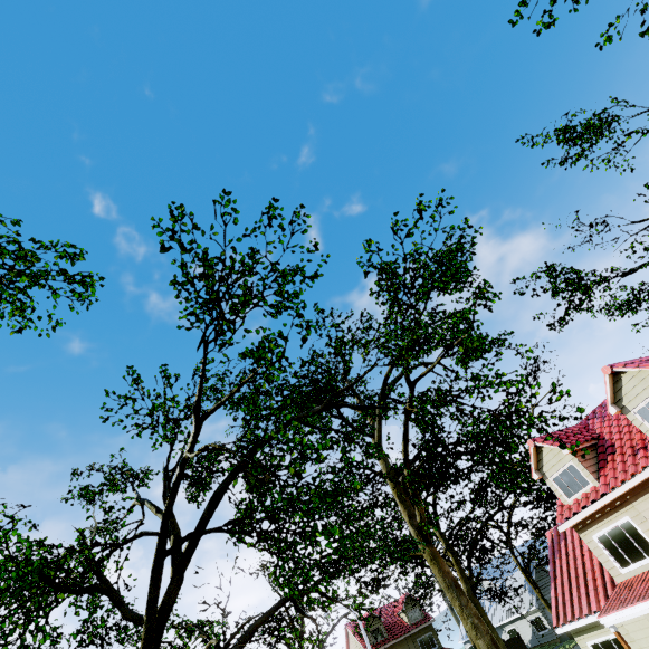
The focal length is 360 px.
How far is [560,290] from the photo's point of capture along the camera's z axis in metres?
25.5

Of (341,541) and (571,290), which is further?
(571,290)

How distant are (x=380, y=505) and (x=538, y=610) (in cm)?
2246

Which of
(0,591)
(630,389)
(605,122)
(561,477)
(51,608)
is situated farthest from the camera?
(605,122)

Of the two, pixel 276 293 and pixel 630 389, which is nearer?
pixel 276 293

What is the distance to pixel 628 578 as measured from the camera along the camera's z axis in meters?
13.6

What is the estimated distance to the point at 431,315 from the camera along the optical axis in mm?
11244

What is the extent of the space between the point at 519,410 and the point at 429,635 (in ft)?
123

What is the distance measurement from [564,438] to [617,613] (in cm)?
627

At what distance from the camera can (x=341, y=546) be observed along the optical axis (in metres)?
4.32

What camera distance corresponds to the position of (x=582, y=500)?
14.6 meters

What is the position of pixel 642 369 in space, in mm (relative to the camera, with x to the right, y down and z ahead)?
(11135, 1551, 12479)

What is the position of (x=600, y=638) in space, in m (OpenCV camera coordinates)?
(12.05, 13.69, 15.58)

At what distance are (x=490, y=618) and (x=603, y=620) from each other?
4376cm

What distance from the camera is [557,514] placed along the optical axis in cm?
1573

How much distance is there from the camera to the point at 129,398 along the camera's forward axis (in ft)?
29.1

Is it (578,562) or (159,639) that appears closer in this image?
(159,639)

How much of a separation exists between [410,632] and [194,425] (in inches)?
1802

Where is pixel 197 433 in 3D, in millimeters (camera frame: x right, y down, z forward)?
(-2566, 2201, 7210)

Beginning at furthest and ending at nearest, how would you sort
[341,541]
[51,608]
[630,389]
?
[630,389]
[51,608]
[341,541]

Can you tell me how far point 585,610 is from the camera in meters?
15.6

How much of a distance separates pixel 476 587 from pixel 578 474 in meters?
22.3

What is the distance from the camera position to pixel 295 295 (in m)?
7.10
